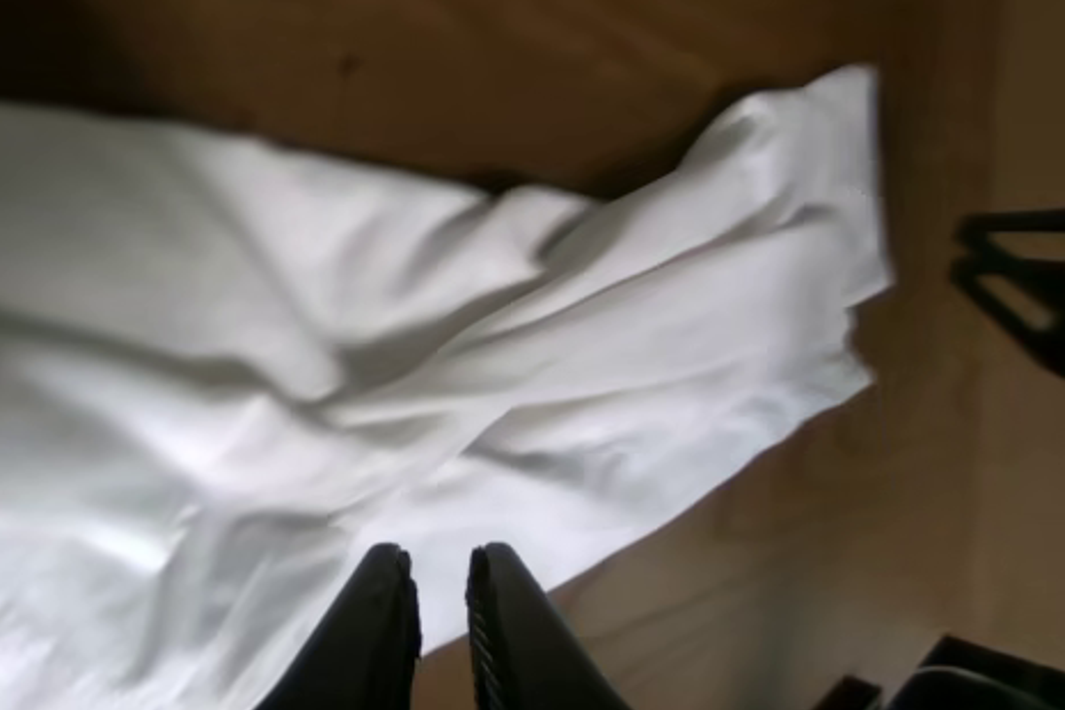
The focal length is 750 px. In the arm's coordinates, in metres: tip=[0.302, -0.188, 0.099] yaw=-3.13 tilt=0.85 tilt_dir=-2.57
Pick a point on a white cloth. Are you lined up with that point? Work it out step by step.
White cloth: pixel (133, 360)
Going straight down, the gripper lands at: (112, 440)
Offset right in the picture: about 0.005 m
Offset up in the picture: about 0.019 m
Picture right, in the arm's axes = (cos(yaw), sin(yaw)) = (cos(-3.13), sin(-3.13)) = (-1.000, -0.012)
Picture up, in the arm's axes = (-sin(yaw), cos(yaw)) = (0.012, -1.000)
Move = offset right * picture right + offset up * picture up = 0.005 * (-1.000, -0.012) + 0.019 * (0.012, -1.000) = (-0.005, -0.019) m
New position = tip + move = (0.302, -0.188) + (-0.005, -0.019) = (0.297, -0.207) m
Distance to move = sqrt((-0.005)^2 + (-0.019)^2) = 0.01965 m
Lined up (within 0.02 m)? 0.01965 < 0.02, so yes
